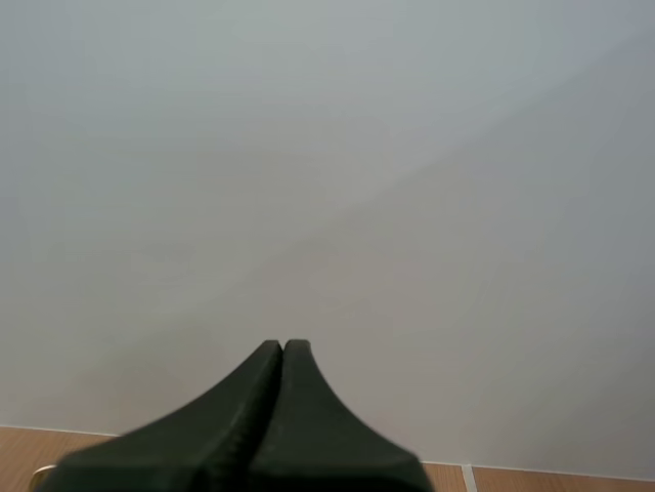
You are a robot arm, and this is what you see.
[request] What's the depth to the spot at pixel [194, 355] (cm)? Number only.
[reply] 41.1
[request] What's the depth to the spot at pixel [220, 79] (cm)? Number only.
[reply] 27.1
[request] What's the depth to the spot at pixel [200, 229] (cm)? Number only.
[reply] 33.3
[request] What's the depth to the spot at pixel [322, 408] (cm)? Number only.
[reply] 7.4
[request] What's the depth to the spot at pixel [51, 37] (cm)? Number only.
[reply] 26.4
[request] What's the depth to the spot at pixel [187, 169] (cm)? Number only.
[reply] 30.7
